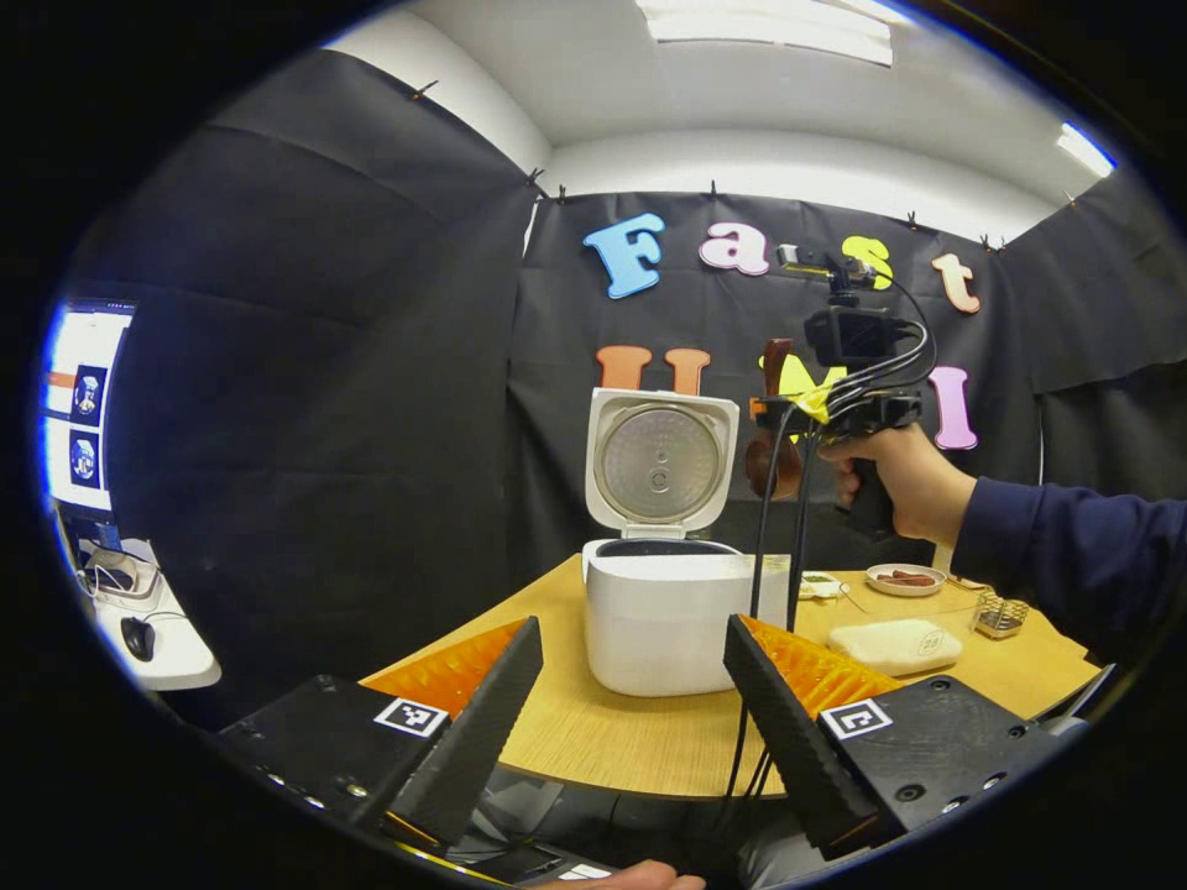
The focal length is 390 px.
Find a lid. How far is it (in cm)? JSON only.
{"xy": [659, 434], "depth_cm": 56.8}
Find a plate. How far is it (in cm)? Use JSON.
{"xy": [890, 566], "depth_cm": 78.5}
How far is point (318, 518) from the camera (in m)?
0.55
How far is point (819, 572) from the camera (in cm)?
82.1
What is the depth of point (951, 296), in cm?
89.7
